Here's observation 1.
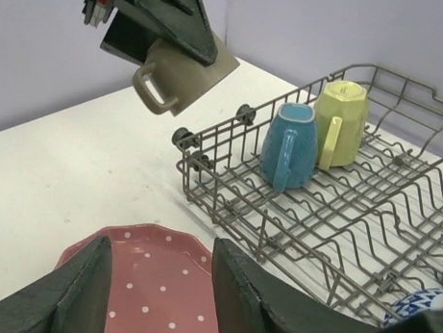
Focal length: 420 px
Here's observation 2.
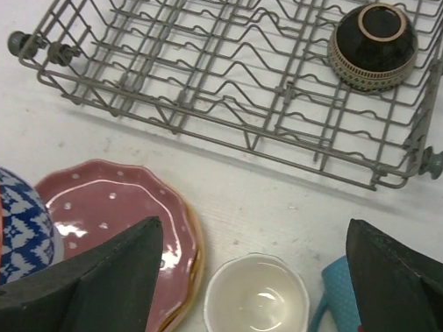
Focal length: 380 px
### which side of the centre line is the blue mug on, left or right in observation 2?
right

